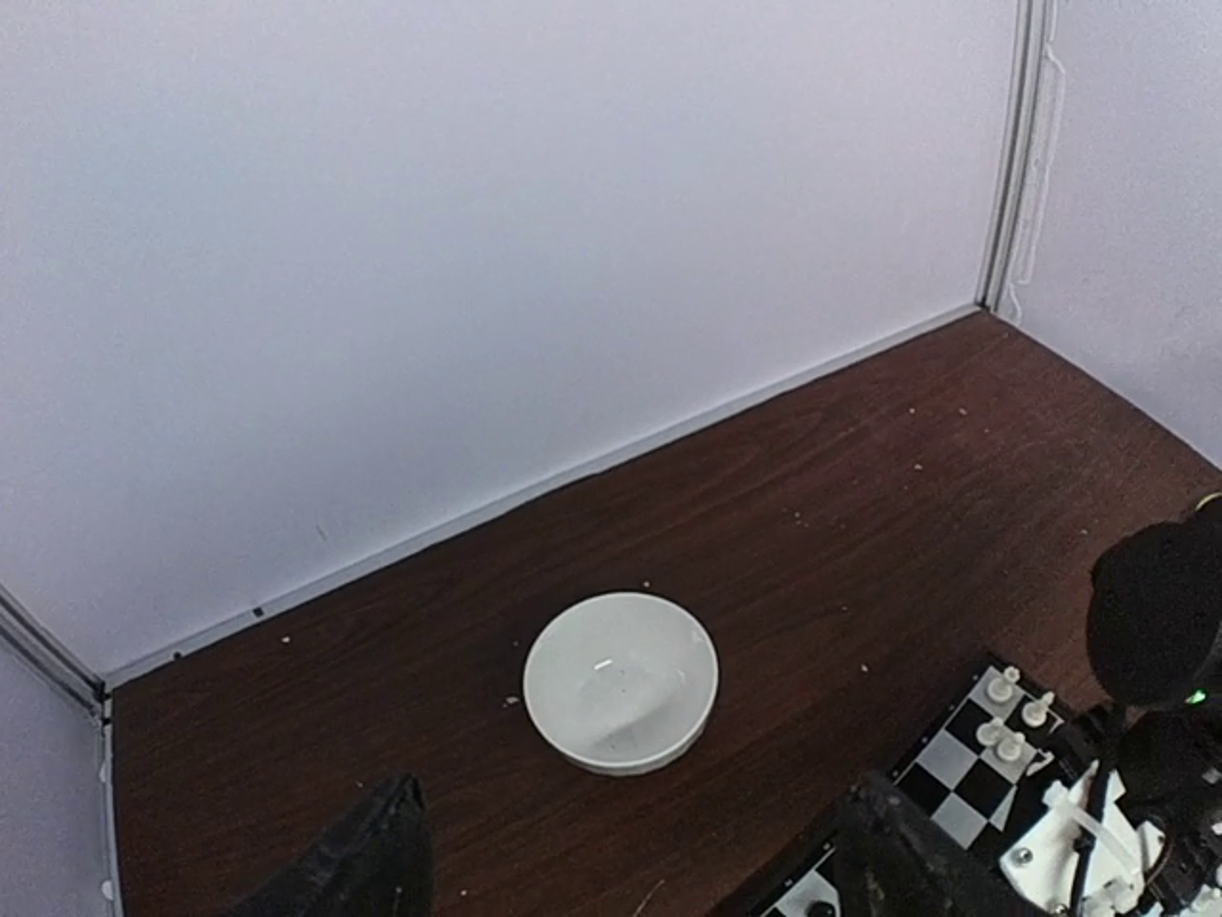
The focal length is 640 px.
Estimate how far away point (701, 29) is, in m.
0.423
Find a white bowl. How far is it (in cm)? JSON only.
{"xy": [621, 673], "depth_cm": 41.8}
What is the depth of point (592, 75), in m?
0.412
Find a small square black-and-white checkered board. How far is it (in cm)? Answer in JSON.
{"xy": [957, 778], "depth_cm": 34.0}
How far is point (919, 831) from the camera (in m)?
0.070
